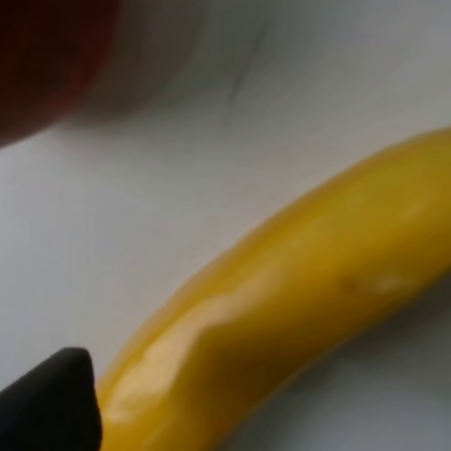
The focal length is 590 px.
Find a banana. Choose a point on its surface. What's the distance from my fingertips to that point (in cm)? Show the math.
Where the fingertips would meet: at (320, 371), depth ≈ 12.0 cm
Banana: at (353, 250), depth ≈ 13.0 cm
Forward = object depth - fingertip depth = 13.0 - 12.0 = 1.0 cm
Right of the fingertips ≈ 0.8 cm
Down from the fingertips ≈ -2.4 cm
Total distance = sqrt(forward^2 + right^2 + down^2) = sqrt(1.0^2 + 0.8^2 + (-2.4)^2) = 2.7 cm
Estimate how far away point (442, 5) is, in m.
0.156
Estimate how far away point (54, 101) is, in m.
0.137
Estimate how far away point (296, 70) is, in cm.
16.2
